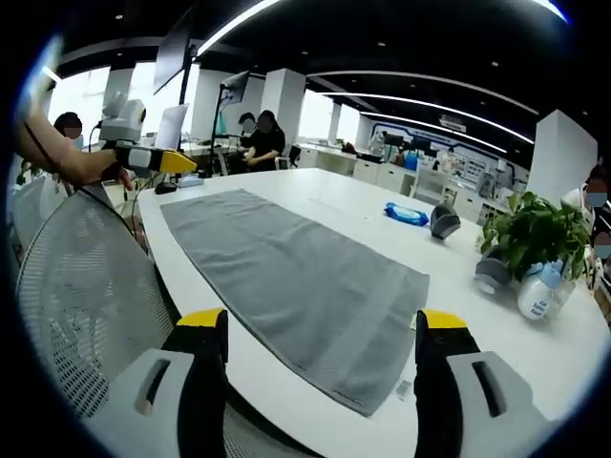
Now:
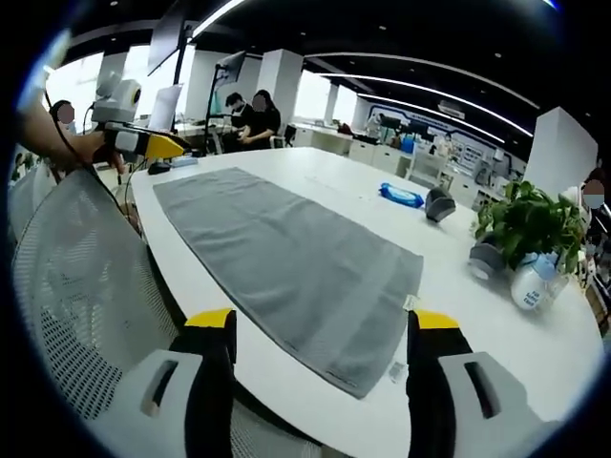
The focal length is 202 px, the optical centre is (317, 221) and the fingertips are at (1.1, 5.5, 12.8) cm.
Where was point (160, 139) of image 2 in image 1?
[173, 155]
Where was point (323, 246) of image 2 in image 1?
[329, 268]
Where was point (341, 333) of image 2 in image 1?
[348, 353]
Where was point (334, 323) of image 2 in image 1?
[341, 344]
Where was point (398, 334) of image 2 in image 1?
[405, 352]
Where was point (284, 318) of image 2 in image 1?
[291, 339]
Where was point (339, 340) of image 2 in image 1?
[346, 360]
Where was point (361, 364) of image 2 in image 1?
[368, 384]
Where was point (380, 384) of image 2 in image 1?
[387, 402]
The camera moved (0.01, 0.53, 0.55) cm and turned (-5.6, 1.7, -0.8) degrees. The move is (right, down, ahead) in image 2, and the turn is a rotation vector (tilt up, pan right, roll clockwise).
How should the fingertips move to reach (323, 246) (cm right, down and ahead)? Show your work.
In image 1: (329, 268)
Lens distortion: small
With the camera's turn undone = (329, 268) rotated by (5.6, -1.7, 0.8) degrees = (322, 248)
Disparity in y = 248 − 246 = 2 px, too small to triangulate
Depth ≈ 38.2 cm
Right of the camera = (x − centre x) × depth / focal length = (323 − 317) × 38.2 / 202 = 1.1 cm
Down from the camera = (y − centre y) × depth / focal length = (246 − 221) × 38.2 / 202 = 4.7 cm
Offset = (right, down, depth) − fingertips = (1.1, 4.7, 38.2) − (1.1, 5.5, 12.8) = (0.0, -0.8, 25.4) cm
Between the fingers? no
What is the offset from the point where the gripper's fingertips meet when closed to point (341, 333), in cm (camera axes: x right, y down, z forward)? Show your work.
In image 1: (348, 353)
Lens distortion: too large to triangulate
Depth ≈ 22.7 cm
Right of the camera ≈ 3.1 cm
Down from the camera ≈ 14.2 cm
Offset = (right, down, depth) − fingertips = (3.1, 14.2, 22.7) − (1.1, 5.5, 12.8) = (2.0, 8.7, 9.9) cm
Between the fingers? no
